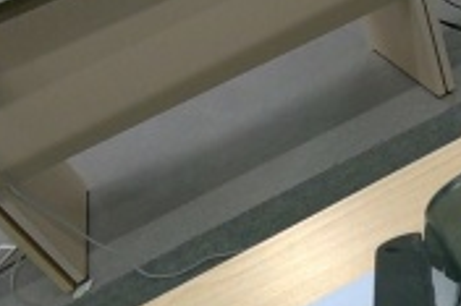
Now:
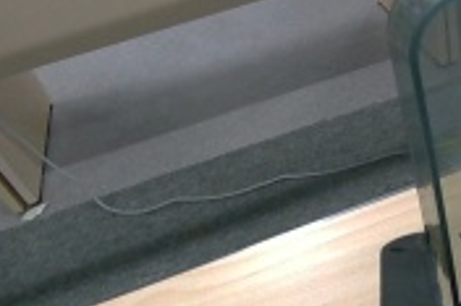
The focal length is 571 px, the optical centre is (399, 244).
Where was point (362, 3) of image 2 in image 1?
[359, 53]
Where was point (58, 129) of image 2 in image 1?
[96, 212]
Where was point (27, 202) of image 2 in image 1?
[76, 281]
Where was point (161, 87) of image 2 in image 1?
[184, 159]
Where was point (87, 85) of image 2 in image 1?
[118, 168]
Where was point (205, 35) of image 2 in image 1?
[218, 106]
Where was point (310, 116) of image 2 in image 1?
[323, 162]
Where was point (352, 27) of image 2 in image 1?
[352, 76]
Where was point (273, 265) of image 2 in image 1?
[280, 252]
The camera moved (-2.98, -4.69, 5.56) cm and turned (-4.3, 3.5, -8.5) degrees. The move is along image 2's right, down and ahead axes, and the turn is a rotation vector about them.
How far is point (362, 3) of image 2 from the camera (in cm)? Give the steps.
Same point in image 1: (359, 53)
Lens distortion: small
With the camera's turn undone = (359, 53) rotated by (4.3, -3.5, 8.5) degrees = (355, -4)
Shift in x = 355 − 362 = -7 px, too small to triangulate
Depth by eye ≈ 205.0 cm
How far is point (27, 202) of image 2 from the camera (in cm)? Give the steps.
Same point in image 1: (76, 281)
Lens distortion: small
With the camera's turn undone = (76, 281) rotated by (4.3, -3.5, 8.5) degrees = (29, 186)
Shift in y = 186 − 202 = -16 px
Pixels from centre = 186 − 244 = -58 px
Depth = (focal length × move down − pixels from centre × move ahead) / shift = (571 × (-4.69) − (-58) × 5.56) / (-16) = (-2677.99 − (-322.48)) / (-16) = -2355.51 / (-16) = 147.2 cm
